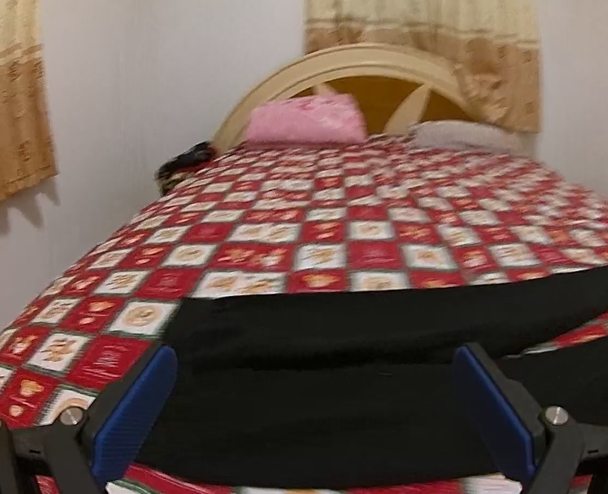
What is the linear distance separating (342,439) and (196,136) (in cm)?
206.3

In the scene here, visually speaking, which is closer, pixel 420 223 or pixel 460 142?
pixel 420 223

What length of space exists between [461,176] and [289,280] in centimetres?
80.9

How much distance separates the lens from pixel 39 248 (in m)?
1.127

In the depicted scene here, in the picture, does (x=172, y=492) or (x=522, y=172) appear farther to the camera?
(x=522, y=172)

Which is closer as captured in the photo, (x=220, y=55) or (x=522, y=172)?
(x=522, y=172)

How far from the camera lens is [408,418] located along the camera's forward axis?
261 mm

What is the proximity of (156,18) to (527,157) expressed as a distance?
2.371 metres

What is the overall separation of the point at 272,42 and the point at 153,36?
81.7cm

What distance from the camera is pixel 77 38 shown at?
115.2cm

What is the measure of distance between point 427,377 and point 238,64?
197.7 cm

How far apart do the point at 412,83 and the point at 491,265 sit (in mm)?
1520

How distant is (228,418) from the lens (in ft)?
0.893

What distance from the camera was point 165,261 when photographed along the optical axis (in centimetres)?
58.4

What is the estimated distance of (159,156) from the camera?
6.739 ft

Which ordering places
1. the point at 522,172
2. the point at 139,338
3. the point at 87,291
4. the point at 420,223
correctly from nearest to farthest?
the point at 139,338 < the point at 87,291 < the point at 420,223 < the point at 522,172

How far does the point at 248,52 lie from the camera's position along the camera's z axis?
172.3 cm

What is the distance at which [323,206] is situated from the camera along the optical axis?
0.786 m

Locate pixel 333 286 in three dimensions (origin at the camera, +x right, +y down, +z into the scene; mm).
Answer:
(42, 58, 483)

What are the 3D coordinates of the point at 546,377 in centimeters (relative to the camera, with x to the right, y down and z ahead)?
(25.9, 14.0, 26.5)

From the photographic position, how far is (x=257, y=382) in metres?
0.313

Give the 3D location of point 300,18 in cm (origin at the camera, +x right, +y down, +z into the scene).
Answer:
(-2.9, -132.8, 160.5)

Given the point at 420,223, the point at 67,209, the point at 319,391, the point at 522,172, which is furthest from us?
the point at 67,209
